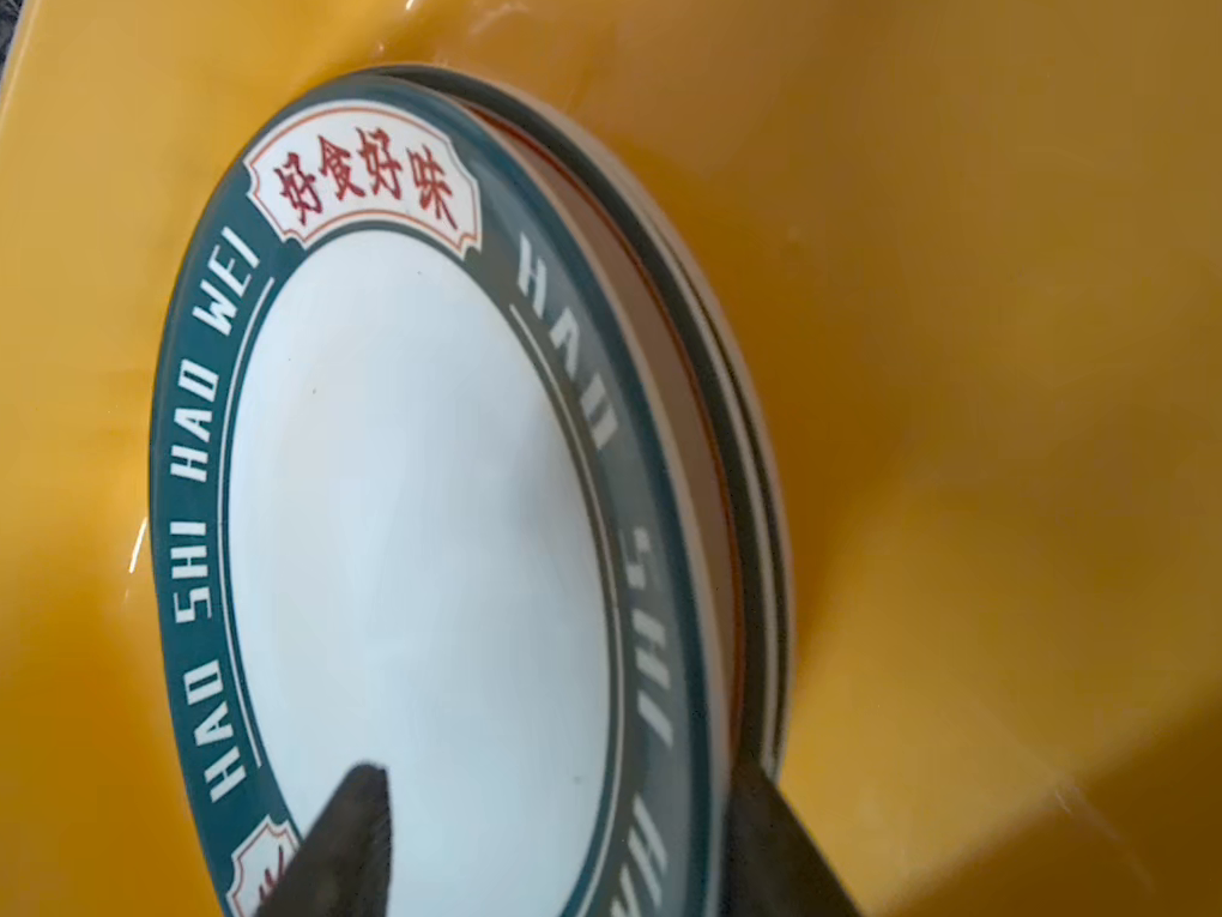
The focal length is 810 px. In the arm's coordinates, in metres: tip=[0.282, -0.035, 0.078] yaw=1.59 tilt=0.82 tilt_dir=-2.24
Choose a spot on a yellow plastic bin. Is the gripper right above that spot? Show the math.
Yellow plastic bin: at (1151, 259)
Going straight down, the gripper lands at: (627, 747)
Offset right in the picture ~ 0.055 m
Offset up in the picture ~ 0.061 m
Picture right, in the arm's axes = (cos(yaw), sin(yaw)) = (cos(1.59), sin(1.59)) = (-0.019, 1.000)
Picture up, in the arm's axes = (-sin(yaw), cos(yaw)) = (-1.000, -0.019)
Move = offset right * picture right + offset up * picture up = 0.055 * (-0.019, 1.000) + 0.061 * (-1.000, -0.019) = (-0.062, 0.054) m
New position = tip + move = (0.282, -0.035) + (-0.062, 0.054) = (0.220, 0.019) m
Distance to move = sqrt((-0.062)**2 + 0.054**2) = 0.082 m
Lined up (within 0.02 m)? 0.082 >= 0.02, so no
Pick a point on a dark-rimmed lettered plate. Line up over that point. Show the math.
Dark-rimmed lettered plate: at (427, 531)
Going straight down, the gripper lands at: (627, 747)
Offset right in the picture ~ -0.057 m
Offset up in the picture ~ 0.017 m
Picture right, in the arm's axes = (cos(yaw), sin(yaw)) = (cos(1.59), sin(1.59)) = (-0.019, 1.000)
Picture up, in the arm's axes = (-sin(yaw), cos(yaw)) = (-1.000, -0.019)
Move = offset right * picture right + offset up * picture up = -0.057 * (-0.019, 1.000) + 0.017 * (-1.000, -0.019) = (-0.016, -0.057) m
New position = tip + move = (0.282, -0.035) + (-0.016, -0.057) = (0.266, -0.092) m
Distance to move = sqrt((-0.016)**2 + (-0.057)**2) = 0.059 m
Lined up before moving (within 0.02 m)? 0.059 >= 0.02, so no
